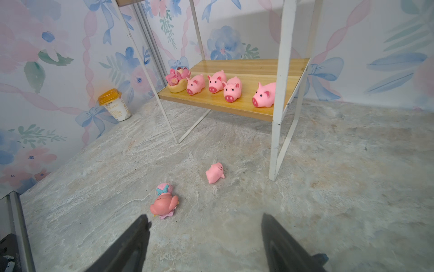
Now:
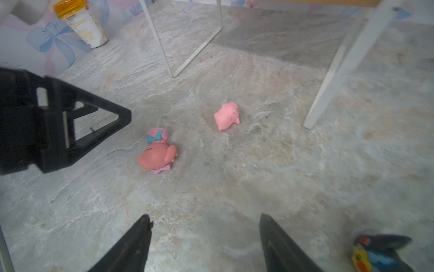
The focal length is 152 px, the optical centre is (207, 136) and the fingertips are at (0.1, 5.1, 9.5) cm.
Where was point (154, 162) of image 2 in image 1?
[162, 209]
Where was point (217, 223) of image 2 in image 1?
[207, 257]
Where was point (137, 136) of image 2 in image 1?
[149, 189]
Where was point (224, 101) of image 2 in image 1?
[214, 161]
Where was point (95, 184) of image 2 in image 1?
[115, 230]
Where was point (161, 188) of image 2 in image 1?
[166, 231]
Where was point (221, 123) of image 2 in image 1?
[210, 178]
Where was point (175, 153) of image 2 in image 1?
[177, 202]
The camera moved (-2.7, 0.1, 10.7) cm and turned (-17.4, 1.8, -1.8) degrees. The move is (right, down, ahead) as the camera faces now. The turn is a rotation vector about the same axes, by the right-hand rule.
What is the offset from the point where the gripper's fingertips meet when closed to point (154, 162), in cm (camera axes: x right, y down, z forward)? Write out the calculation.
In image 1: (162, 209)
Lens distortion: small
Without the rotation = (162, 209) rotated by (17.4, -1.8, 1.8) degrees = (160, 157)
Disparity in x = 160 - 154 = 6 px, too small to triangulate
Depth by eye ≈ 21.9 cm
Right of the camera ≈ -7.5 cm
Down from the camera ≈ 3.6 cm
From the fingertips = (right, down, depth) - fingertips = (-7.5, 3.6, 21.9) - (0.1, 5.1, 9.5) = (-7.6, -1.5, 12.4) cm
Would the fingertips close on that exact spot? no
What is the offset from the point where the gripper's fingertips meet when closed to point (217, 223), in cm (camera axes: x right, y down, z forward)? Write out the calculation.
In image 1: (207, 257)
Lens distortion: small, but non-square pixels can throw off triangulation
Depth by eye ≈ 19.4 cm
Right of the camera ≈ 1.2 cm
Down from the camera ≈ 10.4 cm
From the fingertips = (right, down, depth) - fingertips = (1.2, 10.4, 19.4) - (0.1, 5.1, 9.5) = (1.1, 5.3, 9.9) cm
Would the fingertips close on that exact spot? no
